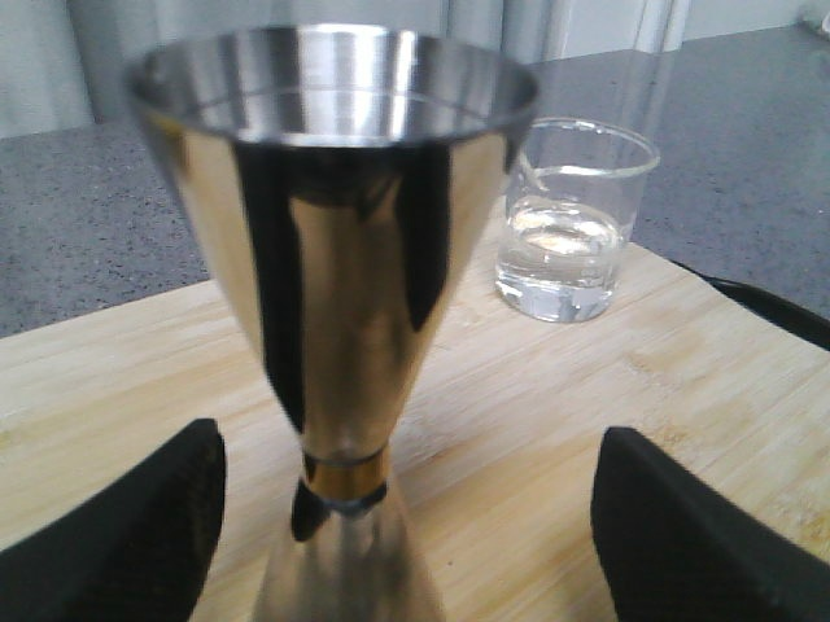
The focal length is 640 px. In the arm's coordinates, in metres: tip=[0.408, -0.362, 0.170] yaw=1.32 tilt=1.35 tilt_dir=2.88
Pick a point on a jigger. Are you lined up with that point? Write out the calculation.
Jigger: at (341, 311)
Spot straight below the gripper: (403, 538)
Gap right in the picture: about -0.012 m
Gap up in the picture: about -0.021 m (as if seen from straight overhead; perspective puts the point's pixel above the landing spot)
Picture right, in the arm's axes = (cos(yaw), sin(yaw)) = (cos(1.32), sin(1.32)) = (0.248, 0.969)
Picture up, in the arm's axes = (-sin(yaw), cos(yaw)) = (-0.969, 0.248)
Move = gap right * picture right + gap up * picture up = -0.012 * (0.248, 0.969) + (-0.021) * (-0.969, 0.248) = (0.017, -0.017) m
Goal = tip + move = (0.408, -0.362) + (0.017, -0.017) = (0.425, -0.379) m
Length of the move = sqrt(0.017^2 + (-0.017)^2) = 0.024 m
Lined up (within 0.02 m)? 0.024 >= 0.02, so no
